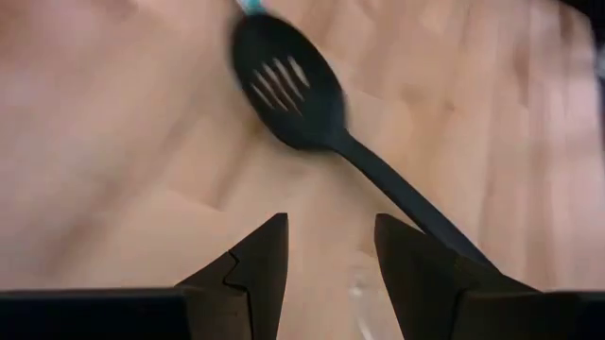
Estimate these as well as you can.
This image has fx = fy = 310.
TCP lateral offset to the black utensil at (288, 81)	Left by 0.9 inches.
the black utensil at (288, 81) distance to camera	8.6 inches.
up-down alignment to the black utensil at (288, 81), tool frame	Up by 1.7 inches.
